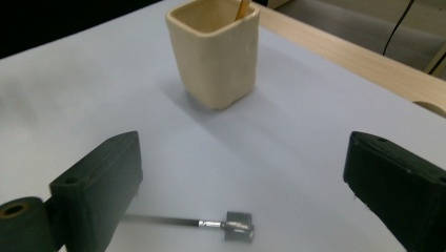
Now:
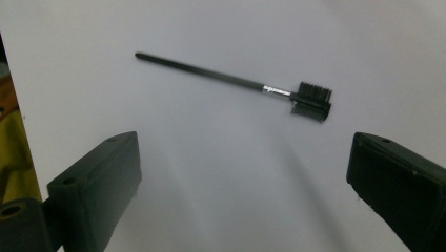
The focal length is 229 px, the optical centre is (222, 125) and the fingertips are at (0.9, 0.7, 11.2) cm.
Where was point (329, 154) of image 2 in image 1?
out of view
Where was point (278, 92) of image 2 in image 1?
[211, 226]
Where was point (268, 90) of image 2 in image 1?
[202, 225]
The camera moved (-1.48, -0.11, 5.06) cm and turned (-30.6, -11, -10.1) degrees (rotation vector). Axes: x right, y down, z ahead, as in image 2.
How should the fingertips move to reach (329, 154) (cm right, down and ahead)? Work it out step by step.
In image 1: out of view, so can't triangulate
Depth by eye ~ 15.9 cm
Right of the camera = (x - centre x) * depth / focal length = (329 - 222) * 15.9 / 229 = 7.4 cm
Down from the camera = (y - centre y) * depth / focal length = (154 - 125) * 15.9 / 229 = 2.0 cm
Offset = (right, down, depth) - fingertips = (7.4, 2.0, 15.9) - (0.9, 0.7, 11.2) = (6.5, 1.3, 4.7) cm
Would closing now pinch that exact spot? no
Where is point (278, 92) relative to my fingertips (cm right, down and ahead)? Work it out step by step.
In image 1: (211, 226)
Lens distortion: small
Corrected for the turn = (211, 226) rotated by (30.6, 11, 10.1) degrees = (249, 99)
Shift in x = 249 - 278 = -29 px
Pixels from centre = 249 - 222 = 27 px
Depth = (focal length * move right - pixels from centre * move ahead) / shift = (229 * (-1.48) - 27 * 5.06) / (-29) = (-338.92 - 136.62) / (-29) = -475.54 / (-29) = 16.4 cm
Right of the camera = (x - centre x) * depth / focal length = (278 - 222) * 16.4 / 229 = 4.0 cm
Down from the camera = (y - centre y) * depth / focal length = (92 - 125) * 16.4 / 229 = -2.4 cm
Offset = (right, down, depth) - fingertips = (4.0, -2.4, 16.4) - (0.9, 0.7, 11.2) = (3.1, -3.1, 5.2) cm
Would closing now pinch that exact spot? no
